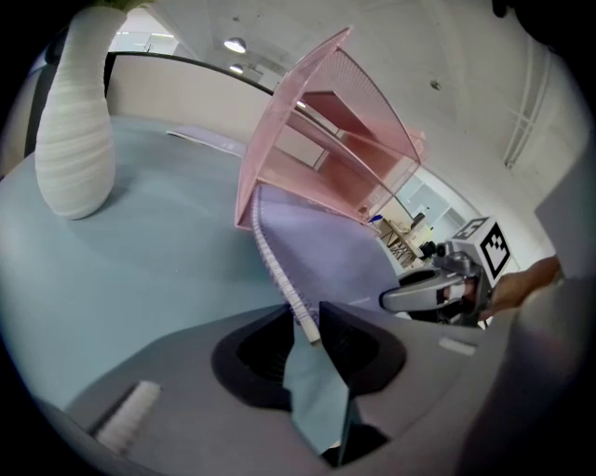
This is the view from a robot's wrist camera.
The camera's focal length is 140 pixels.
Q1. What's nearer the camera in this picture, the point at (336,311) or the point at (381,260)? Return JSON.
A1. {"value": "point at (336,311)"}

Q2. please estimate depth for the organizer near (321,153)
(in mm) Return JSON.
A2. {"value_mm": 452}

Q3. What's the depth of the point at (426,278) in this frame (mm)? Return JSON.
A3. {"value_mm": 159}

